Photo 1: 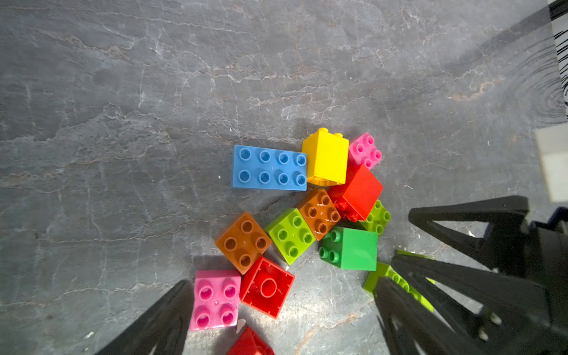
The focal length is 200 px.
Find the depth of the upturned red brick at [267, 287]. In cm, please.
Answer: 15.2 cm.
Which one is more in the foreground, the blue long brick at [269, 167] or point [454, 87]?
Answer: The blue long brick at [269, 167].
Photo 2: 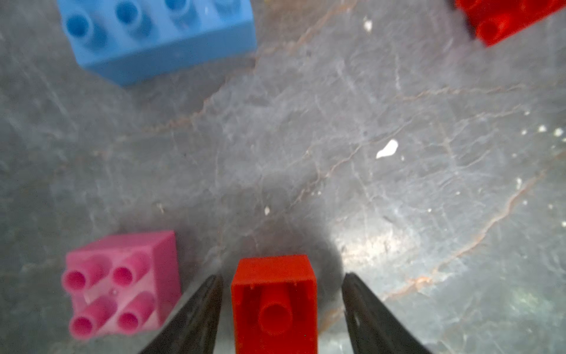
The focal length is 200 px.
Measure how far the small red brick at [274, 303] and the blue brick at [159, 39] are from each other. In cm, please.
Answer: 9.8 cm.
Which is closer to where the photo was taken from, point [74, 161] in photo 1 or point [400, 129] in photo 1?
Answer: Point [74, 161] in photo 1.
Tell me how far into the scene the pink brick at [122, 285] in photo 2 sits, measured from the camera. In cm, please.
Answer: 7.1 cm.
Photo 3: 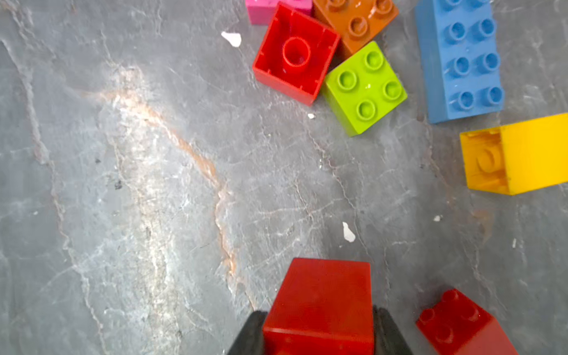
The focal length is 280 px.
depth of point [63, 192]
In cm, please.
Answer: 15.2 cm.
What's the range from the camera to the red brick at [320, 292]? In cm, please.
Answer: 9.4 cm.
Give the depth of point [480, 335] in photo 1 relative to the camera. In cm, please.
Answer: 13.6 cm.
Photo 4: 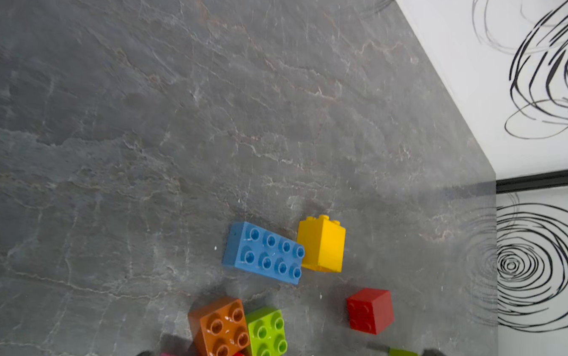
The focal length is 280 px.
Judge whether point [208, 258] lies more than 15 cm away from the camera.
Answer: Yes.
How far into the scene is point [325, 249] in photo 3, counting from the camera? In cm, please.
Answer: 15.4 cm.
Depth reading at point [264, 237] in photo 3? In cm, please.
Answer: 15.4 cm.
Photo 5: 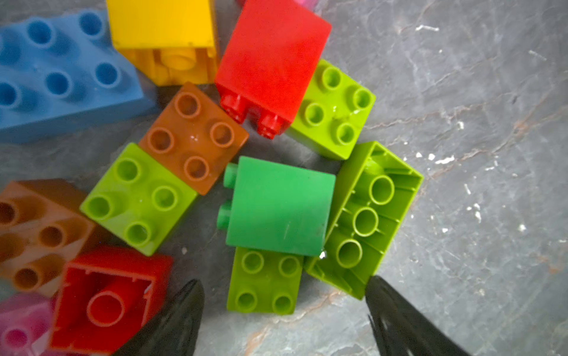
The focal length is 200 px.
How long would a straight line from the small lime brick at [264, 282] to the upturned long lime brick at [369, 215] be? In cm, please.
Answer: 5.6 cm.
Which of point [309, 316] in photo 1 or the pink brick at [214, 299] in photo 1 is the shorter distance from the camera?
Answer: The pink brick at [214, 299] in photo 1.
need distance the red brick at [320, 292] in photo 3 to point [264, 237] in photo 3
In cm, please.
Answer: 6.4 cm.
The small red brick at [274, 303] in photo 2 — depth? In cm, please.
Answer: 7.5 cm.
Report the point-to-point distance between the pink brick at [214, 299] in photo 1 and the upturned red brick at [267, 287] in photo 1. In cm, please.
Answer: 3.8 cm.
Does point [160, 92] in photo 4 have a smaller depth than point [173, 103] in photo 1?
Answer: No.
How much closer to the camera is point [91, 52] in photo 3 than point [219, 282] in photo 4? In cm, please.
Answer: 5.6 cm.
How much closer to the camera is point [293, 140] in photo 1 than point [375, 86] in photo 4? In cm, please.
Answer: 21.2 cm.
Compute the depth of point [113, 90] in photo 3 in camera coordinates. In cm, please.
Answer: 14.9 cm.
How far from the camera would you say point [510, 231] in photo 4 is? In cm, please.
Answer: 76.6 cm.
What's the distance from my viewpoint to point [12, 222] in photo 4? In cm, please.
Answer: 14.0 cm.
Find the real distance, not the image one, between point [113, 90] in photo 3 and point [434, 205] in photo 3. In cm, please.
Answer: 18.2 cm.
